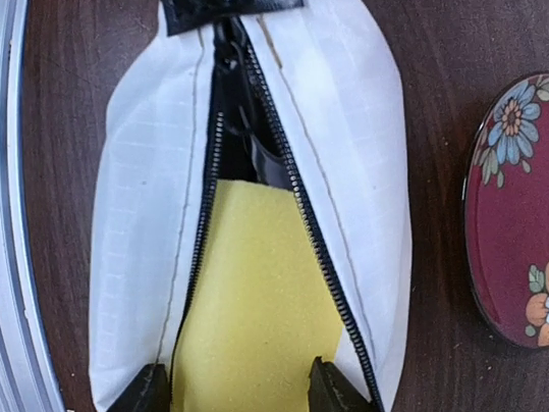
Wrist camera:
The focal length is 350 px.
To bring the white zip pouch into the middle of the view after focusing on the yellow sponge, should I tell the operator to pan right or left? Left.
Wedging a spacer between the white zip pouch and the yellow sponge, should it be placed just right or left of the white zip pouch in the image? Right.
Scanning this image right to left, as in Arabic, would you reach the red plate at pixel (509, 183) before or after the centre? Before.
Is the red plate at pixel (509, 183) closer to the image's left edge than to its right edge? No.
